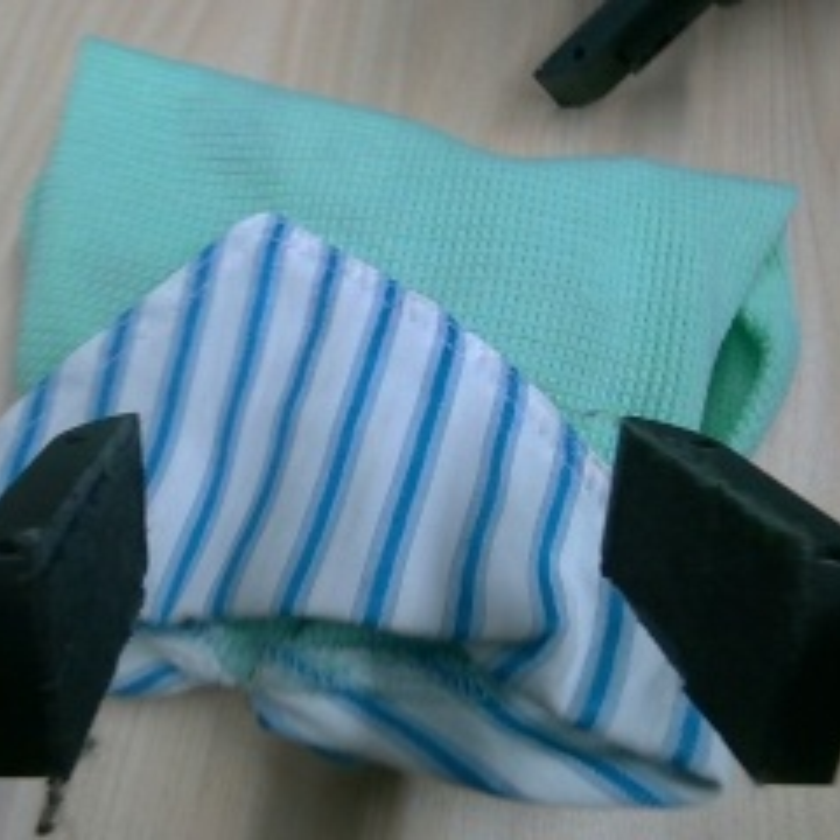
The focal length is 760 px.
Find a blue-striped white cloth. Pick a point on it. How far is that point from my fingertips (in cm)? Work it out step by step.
Where the fingertips would meet: pixel (376, 471), depth ≈ 11.4 cm
Blue-striped white cloth: pixel (379, 589), depth ≈ 12.8 cm
Ahead = object depth - fingertip depth = 12.8 - 11.4 = 1.4 cm
Right of the fingertips ≈ 0.2 cm
Down from the fingertips ≈ 2.1 cm
Total distance = √(ahead² + right² + down²) = √(1.4² + 0.2² + 2.1²) = 2.5 cm
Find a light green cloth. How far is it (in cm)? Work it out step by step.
Position in the image: (603, 264)
Opposite edges: (28, 210), (790, 298)
Apparent size = √((790 - 28)² + (298 - 210)²) = 767 px
Real size ≈ 17.4 cm
Distance from the camera = focal length × real size / apparent size = 760 × 17.4 / 767 = 17.2 cm
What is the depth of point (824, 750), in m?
0.070
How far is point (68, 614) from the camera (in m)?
0.071
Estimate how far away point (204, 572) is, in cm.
13.8
